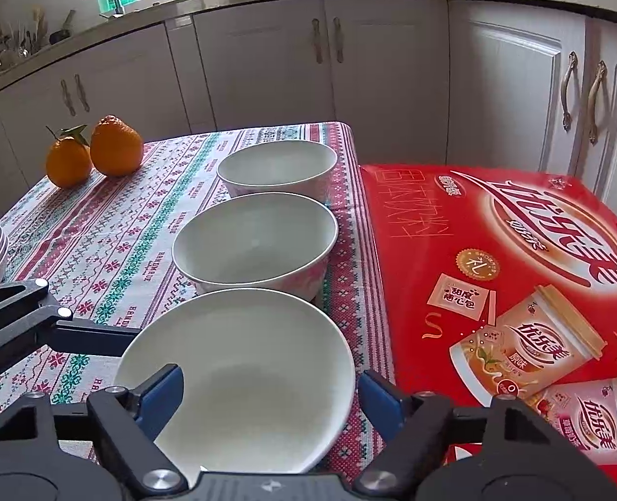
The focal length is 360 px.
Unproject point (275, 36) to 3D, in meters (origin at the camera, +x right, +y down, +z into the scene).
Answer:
(-0.080, -0.628, 0.947)

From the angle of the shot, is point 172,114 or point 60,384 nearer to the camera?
point 60,384

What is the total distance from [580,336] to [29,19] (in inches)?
80.90

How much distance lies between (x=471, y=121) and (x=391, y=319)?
903mm

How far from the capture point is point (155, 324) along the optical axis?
15.9 centimetres

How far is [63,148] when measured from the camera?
1.493 feet

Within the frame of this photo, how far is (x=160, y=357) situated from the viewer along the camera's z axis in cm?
15.7

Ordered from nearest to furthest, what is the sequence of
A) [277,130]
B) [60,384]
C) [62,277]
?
1. [60,384]
2. [62,277]
3. [277,130]

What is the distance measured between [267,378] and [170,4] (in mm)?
1085

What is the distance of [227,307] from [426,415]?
4.53 inches

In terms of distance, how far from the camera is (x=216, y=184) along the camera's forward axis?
0.421m

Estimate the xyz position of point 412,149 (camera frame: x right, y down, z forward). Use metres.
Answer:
(0.351, -0.343, 1.174)

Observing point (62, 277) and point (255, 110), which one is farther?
point (255, 110)

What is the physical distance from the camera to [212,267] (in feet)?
0.871

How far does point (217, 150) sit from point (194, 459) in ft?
1.509

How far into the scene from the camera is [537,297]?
0.257 m

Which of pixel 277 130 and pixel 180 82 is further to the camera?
pixel 180 82

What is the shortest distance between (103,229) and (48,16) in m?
1.615

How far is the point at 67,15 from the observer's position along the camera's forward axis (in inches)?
45.00

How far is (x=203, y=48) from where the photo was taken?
0.952 meters

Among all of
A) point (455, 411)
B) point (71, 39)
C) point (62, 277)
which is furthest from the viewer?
point (71, 39)

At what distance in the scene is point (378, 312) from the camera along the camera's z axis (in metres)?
0.243

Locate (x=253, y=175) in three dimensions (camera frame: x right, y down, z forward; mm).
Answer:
(-54, -76, 363)
